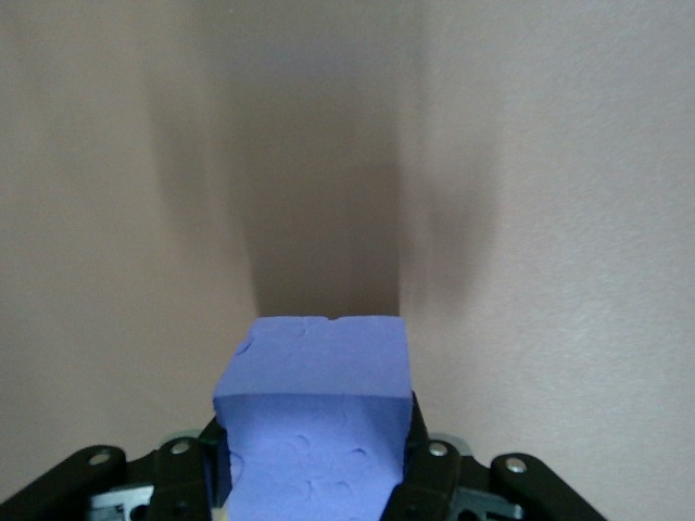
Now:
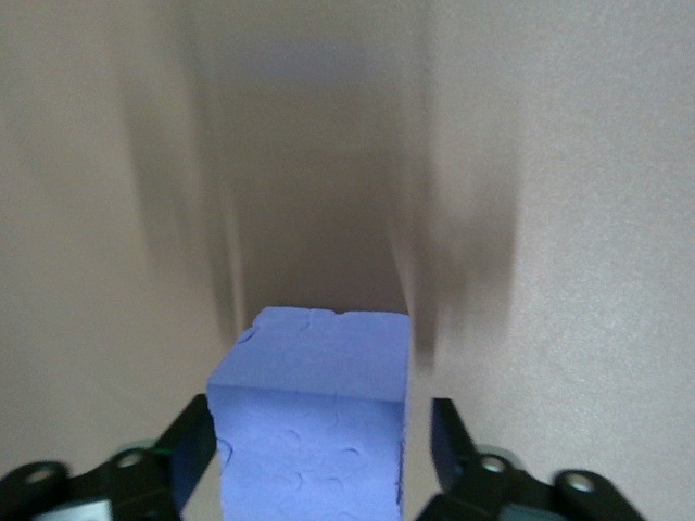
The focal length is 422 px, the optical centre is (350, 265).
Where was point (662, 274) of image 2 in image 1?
[626, 284]
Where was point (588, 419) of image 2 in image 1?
[558, 418]
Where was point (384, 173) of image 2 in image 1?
[379, 183]
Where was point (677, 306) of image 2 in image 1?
[638, 314]
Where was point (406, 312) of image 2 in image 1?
[398, 313]
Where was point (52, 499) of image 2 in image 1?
on the gripper
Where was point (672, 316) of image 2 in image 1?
[635, 323]
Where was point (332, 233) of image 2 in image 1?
[330, 236]
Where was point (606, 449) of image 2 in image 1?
[575, 447]
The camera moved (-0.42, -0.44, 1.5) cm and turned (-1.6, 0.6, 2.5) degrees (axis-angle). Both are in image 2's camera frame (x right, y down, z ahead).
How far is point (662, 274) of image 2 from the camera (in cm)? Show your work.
In image 1: (626, 284)
Lens distortion: small
Without the rotation = (626, 284) rotated by (1.6, -0.6, -2.5) degrees = (620, 260)
Disparity in x = 620 - 662 = -42 px
Pixels from centre = 620 - 350 = 270 px
Depth = (focal length * move right - pixels from centre * move ahead) / disparity = (422 * (-0.42) - 270 * 1.5) / (-42) = (-177.24 - 405) / (-42) = -582.24 / (-42) = 13.9 cm
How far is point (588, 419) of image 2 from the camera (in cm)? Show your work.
In image 1: (558, 418)
Lens distortion: small
Without the rotation = (558, 418) rotated by (1.6, -0.6, -2.5) degrees = (557, 395)
Disparity in x = 557 - 588 = -31 px
Pixels from centre = 557 - 350 = 207 px
Depth = (focal length * move right - pixels from centre * move ahead) / disparity = (422 * (-0.42) - 207 * 1.5) / (-31) = (-177.24 - 310.5) / (-31) = -487.74 / (-31) = 15.7 cm
